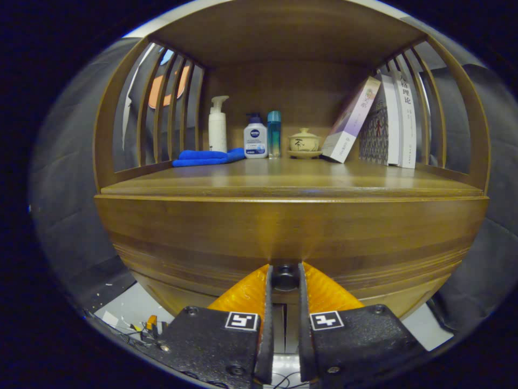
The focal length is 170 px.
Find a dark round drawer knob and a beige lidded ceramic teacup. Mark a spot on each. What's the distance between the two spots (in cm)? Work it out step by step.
Dark round drawer knob: pixel (285, 281), depth: about 11.9 cm
Beige lidded ceramic teacup: pixel (305, 141), depth: about 36.7 cm
Difference in the image plane: about 21.8 cm
Depth difference = 36.7 - 11.9 = 24.8 cm
Straight-line distance = sqrt(difference in the image plane^2 + depth difference^2) = sqrt(21.8^2 + 24.8^2) = 33.0 cm
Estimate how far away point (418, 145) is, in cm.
25.8
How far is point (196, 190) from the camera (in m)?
0.129
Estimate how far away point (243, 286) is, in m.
0.101
